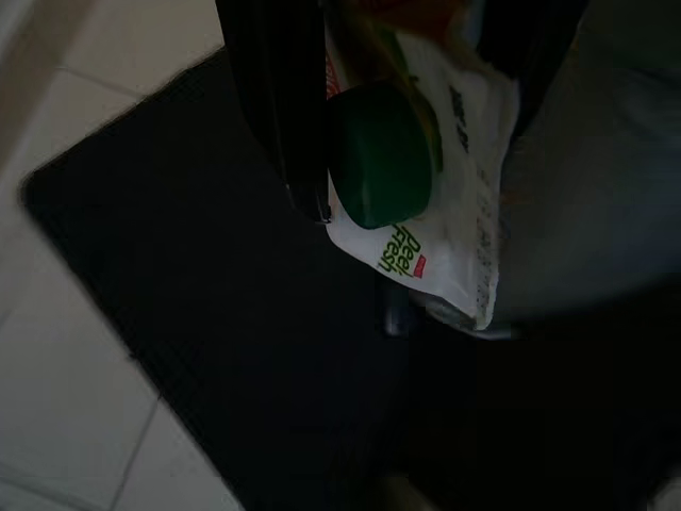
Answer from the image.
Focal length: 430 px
[INFO] the green cap range from camera (inches): 3
